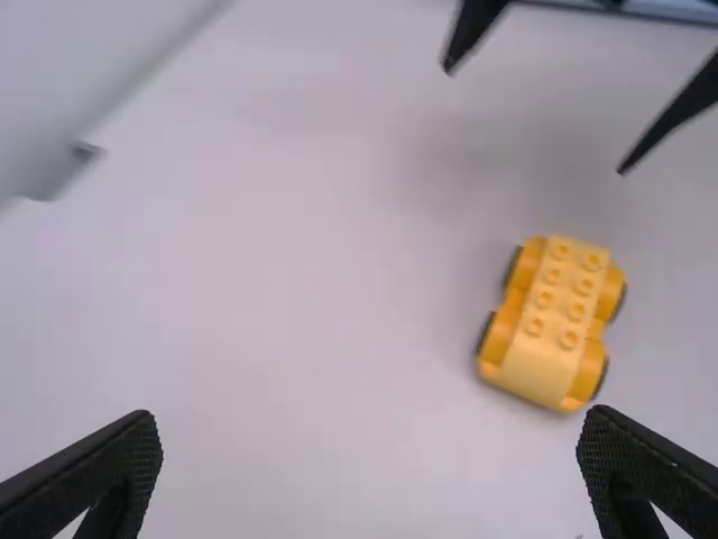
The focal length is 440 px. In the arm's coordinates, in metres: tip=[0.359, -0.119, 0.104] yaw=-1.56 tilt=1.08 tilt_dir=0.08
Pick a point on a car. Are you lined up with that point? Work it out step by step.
Car: pixel (550, 321)
Spot straight below the gripper: (411, 513)
Offset right in the image ≈ 0.075 m
Offset up in the image ≈ 0.076 m
Image right, in the arm's axes = (cos(yaw), sin(yaw)) = (cos(-1.56), sin(-1.56)) = (0.011, -1.000)
Image up, in the arm's axes = (-sin(yaw), cos(yaw)) = (1.000, 0.011)
Move = offset right · image right + offset up · image up = 0.075 · (0.011, -1.000) + 0.076 · (1.000, 0.011) = (0.077, -0.074) m
Goal = tip + move = (0.359, -0.119) + (0.077, -0.074) = (0.436, -0.193) m
Length of the move = √(0.077² + (-0.074)²) = 0.107 m
Lined up (within 0.02 m)? 0.107 ≥ 0.02, so no
